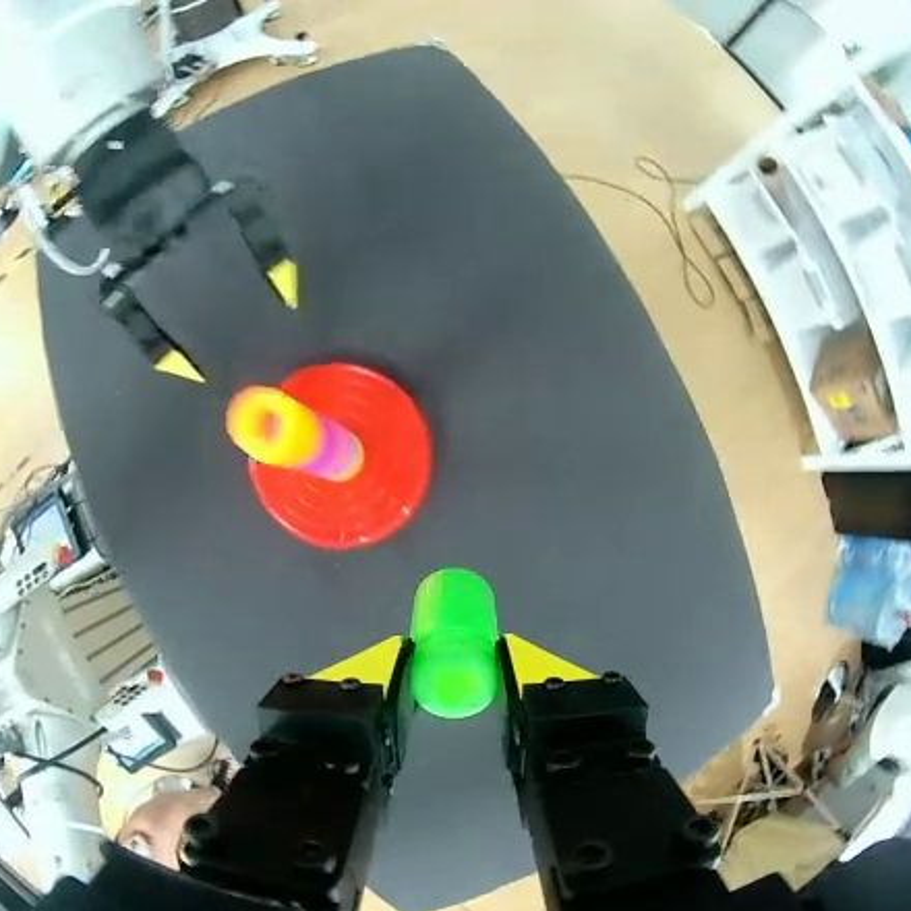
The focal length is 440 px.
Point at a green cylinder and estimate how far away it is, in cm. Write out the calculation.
Location: (452, 626)
Edge pixels: (415, 644), (496, 641)
Size in the image = √((496 - 415)² + (644 - 641)²) = 81 px
True size ≈ 2.1 cm
Depth = focal length × true size / size in the image = 440 × 2.1 / 81 = 11.4 cm
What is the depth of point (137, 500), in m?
0.373
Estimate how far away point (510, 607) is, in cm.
43.5
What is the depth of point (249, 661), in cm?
39.6
